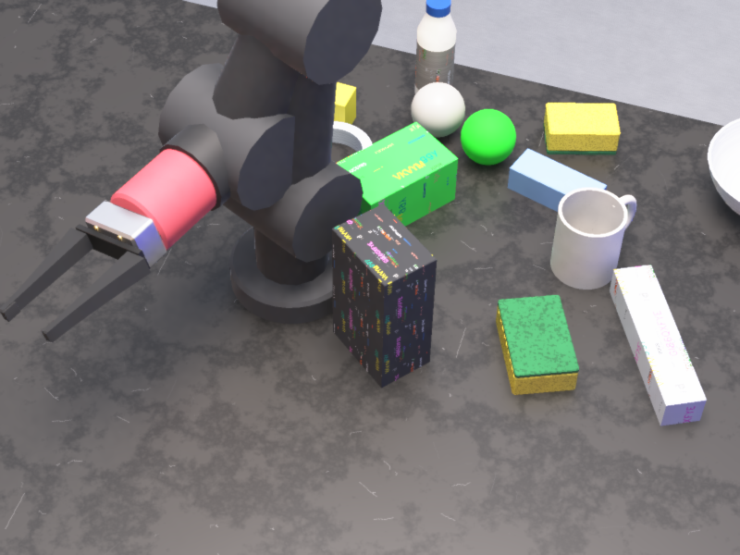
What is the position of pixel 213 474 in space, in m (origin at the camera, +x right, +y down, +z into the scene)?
(-0.158, 0.198, 1.453)

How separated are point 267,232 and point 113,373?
227 millimetres

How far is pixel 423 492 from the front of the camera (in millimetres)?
1441

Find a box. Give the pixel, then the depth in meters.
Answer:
(383, 294), 1.415 meters

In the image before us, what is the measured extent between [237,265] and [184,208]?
0.232 m

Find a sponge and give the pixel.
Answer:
[536, 345]

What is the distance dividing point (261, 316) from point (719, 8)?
87.94 inches

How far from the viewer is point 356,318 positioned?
4.927 feet

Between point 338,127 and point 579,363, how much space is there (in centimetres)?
43.7

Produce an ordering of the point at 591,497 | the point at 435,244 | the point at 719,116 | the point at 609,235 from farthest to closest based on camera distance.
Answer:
the point at 719,116 → the point at 435,244 → the point at 609,235 → the point at 591,497

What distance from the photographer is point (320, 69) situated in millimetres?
1341

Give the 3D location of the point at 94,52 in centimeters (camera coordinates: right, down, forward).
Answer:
(-36.1, -29.5, 188.8)

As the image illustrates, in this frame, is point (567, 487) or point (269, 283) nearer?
point (567, 487)

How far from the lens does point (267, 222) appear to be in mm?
1485

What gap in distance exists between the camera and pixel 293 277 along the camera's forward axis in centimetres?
156.6

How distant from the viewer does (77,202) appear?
5.594 ft

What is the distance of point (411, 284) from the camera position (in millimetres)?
1429

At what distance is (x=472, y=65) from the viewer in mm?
3326
